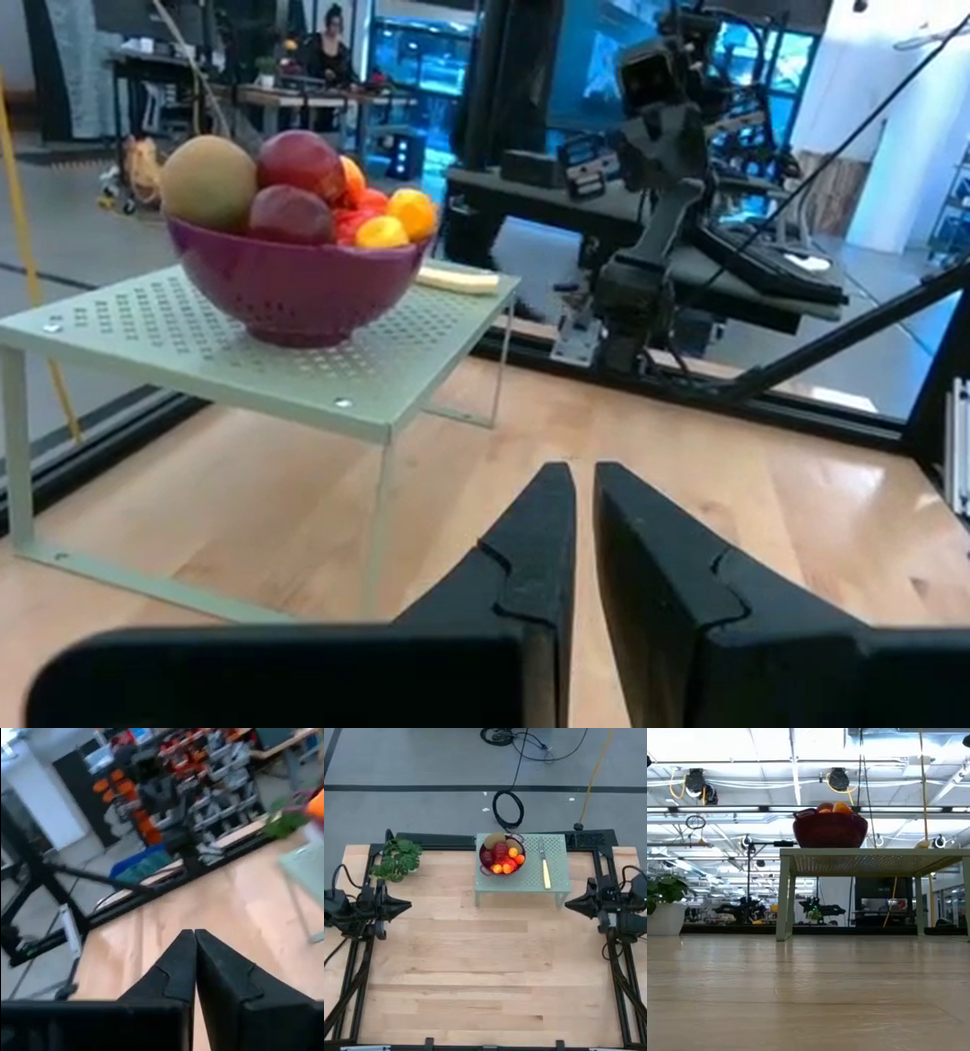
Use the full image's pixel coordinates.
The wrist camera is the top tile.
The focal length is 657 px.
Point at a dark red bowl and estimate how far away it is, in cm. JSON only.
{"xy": [298, 283], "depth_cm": 33.1}
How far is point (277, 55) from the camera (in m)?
4.192
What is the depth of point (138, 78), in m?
4.224
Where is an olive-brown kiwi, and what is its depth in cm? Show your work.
Location: (207, 180)
Edges: (164, 167), (253, 194)
Apparent size = sqrt((253 - 164)^2 + (194 - 167)^2) = 93 px
Real size ≈ 4.8 cm
Depth = focal length * real size / apparent size = 657 * 4.8 / 93 = 33.9 cm
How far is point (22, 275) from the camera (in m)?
2.989
